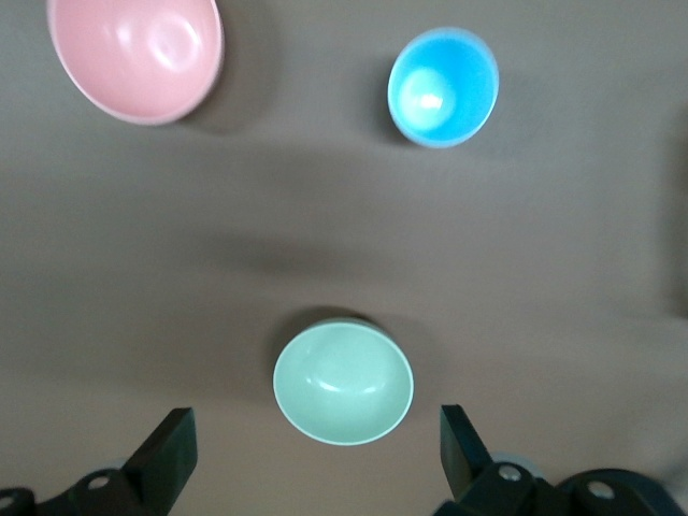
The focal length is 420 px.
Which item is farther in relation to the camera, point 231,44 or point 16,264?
point 16,264

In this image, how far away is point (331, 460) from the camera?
1.601 feet

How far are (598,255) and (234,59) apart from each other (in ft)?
1.25

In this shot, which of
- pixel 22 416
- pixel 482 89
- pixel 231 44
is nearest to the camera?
pixel 482 89

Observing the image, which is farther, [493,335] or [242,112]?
[493,335]

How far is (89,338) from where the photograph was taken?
462 mm

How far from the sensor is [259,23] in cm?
35.6

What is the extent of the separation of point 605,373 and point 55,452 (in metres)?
0.65

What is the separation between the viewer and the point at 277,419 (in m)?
0.48

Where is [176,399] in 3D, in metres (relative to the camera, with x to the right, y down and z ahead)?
(-0.196, 0.161, 0.477)

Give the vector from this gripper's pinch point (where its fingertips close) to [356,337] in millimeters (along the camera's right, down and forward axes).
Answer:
(21, 20, 264)

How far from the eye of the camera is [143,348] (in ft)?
1.51

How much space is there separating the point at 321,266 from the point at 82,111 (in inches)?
10.63

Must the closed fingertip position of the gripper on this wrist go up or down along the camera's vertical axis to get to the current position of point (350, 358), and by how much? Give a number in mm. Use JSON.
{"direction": "down", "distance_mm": 44}

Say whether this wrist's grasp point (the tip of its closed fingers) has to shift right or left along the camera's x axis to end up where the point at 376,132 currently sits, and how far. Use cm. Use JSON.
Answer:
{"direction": "right", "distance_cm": 3.8}

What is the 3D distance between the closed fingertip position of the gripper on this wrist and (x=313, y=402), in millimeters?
292

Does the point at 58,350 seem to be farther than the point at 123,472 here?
Yes

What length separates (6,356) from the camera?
0.48m

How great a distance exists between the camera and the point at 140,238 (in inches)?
16.62

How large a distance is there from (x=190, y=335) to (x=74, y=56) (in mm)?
280

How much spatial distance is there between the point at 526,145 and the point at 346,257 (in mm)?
194

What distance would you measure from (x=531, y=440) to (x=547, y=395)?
0.196 ft

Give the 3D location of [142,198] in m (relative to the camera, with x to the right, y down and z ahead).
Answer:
(-0.202, -0.061, 0.410)

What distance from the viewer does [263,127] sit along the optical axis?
0.38 metres

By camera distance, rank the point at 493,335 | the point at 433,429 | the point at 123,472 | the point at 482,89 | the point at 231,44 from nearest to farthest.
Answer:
the point at 123,472 < the point at 482,89 < the point at 231,44 < the point at 493,335 < the point at 433,429

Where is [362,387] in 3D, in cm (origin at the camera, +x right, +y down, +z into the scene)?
(1.7, 13.7, 44.5)

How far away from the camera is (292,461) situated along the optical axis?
1.613 ft
